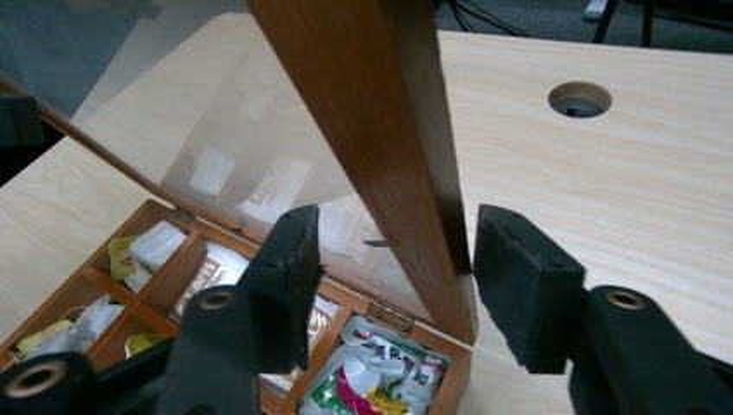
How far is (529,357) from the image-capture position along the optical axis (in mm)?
76

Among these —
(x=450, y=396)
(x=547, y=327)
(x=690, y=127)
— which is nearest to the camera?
(x=547, y=327)

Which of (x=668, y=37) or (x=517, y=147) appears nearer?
(x=517, y=147)

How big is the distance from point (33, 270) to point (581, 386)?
444 millimetres

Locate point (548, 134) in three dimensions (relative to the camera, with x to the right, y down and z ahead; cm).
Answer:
(15.1, -6.0, 30.8)

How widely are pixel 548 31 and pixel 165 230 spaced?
4.981 feet

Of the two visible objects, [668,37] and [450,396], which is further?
[668,37]

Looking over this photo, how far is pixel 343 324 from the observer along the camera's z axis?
19.5 cm

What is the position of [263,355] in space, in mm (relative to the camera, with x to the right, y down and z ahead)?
(-20, 30, 75)

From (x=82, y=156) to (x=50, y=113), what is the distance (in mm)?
264

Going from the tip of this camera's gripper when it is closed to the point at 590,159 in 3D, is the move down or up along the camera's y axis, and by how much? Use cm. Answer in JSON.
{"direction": "up", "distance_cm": 4.3}

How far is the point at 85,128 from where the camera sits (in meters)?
0.22

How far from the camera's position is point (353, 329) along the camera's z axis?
0.653ft

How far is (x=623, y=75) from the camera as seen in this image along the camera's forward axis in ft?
1.08

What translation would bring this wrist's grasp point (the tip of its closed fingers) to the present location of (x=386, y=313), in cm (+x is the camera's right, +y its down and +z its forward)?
(0.2, 4.9, 8.2)

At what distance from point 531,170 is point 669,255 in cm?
10.3

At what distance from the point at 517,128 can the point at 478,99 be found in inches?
2.10

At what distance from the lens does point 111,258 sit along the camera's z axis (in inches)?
10.65

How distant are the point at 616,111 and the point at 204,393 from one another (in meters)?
0.36

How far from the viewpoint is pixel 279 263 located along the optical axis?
2.86 inches

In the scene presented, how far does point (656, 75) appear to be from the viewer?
1.056ft

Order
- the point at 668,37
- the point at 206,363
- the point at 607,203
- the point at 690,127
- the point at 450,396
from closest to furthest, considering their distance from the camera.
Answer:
1. the point at 206,363
2. the point at 450,396
3. the point at 607,203
4. the point at 690,127
5. the point at 668,37

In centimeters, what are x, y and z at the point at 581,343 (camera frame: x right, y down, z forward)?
(4.0, 2.5, 6.9)

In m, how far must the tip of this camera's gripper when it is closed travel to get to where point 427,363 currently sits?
0.10

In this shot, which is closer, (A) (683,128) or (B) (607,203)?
(B) (607,203)

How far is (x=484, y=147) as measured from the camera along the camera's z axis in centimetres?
31.5

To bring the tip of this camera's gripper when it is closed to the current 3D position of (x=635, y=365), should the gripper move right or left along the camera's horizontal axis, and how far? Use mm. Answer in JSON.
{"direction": "right", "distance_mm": 29}
